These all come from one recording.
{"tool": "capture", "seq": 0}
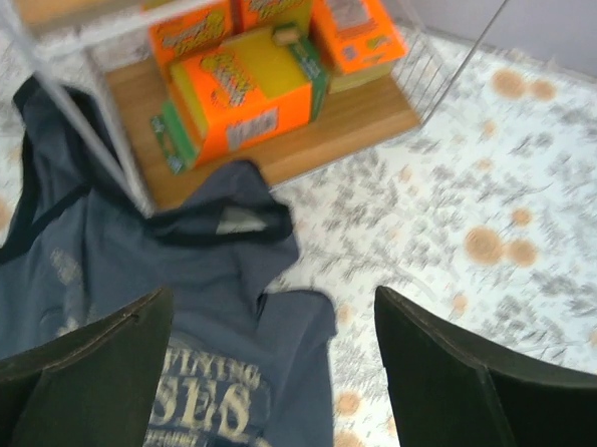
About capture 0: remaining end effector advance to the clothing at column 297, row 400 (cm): 3.4
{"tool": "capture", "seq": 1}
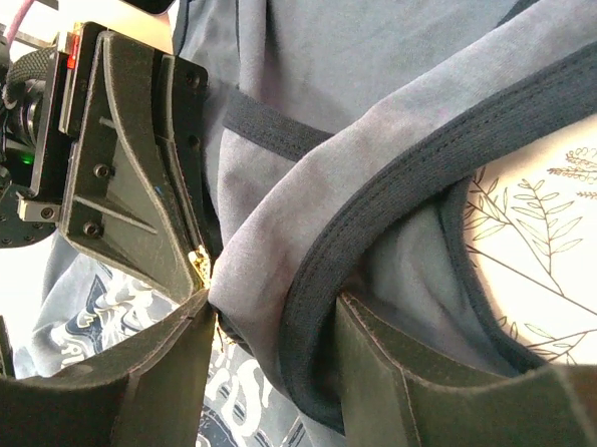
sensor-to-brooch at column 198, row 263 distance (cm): 16.0
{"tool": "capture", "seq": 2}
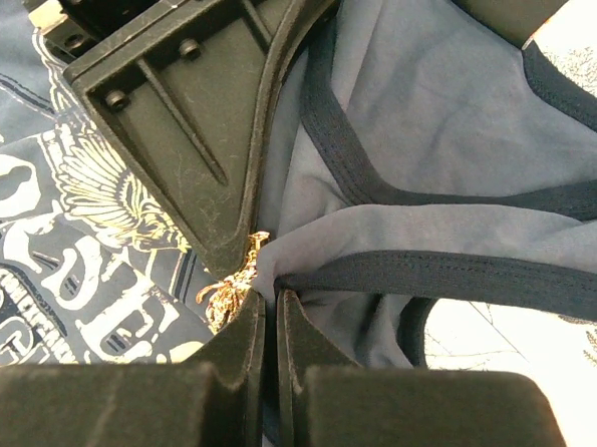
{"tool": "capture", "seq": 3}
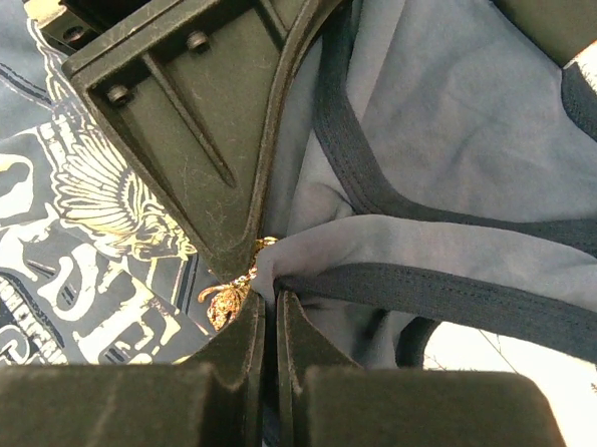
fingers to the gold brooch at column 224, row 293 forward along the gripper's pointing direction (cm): 0.5
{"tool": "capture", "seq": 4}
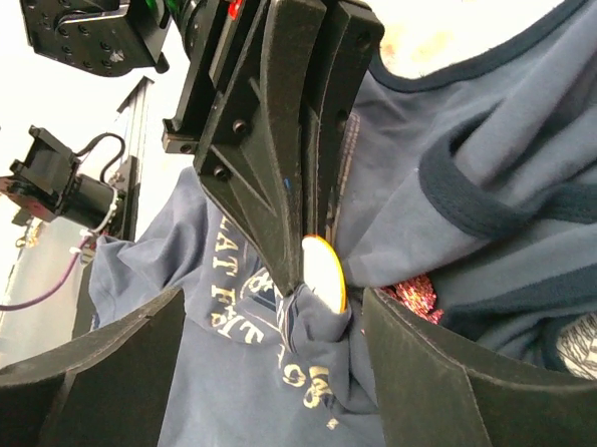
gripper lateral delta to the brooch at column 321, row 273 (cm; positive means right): 2.0
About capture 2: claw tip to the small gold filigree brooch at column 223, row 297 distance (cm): 1.9
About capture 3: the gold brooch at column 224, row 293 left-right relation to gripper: left
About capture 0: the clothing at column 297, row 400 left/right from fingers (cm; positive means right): 1.9
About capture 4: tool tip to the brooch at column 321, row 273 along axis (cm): 1.5
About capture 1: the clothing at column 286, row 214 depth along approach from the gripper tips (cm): 1.2
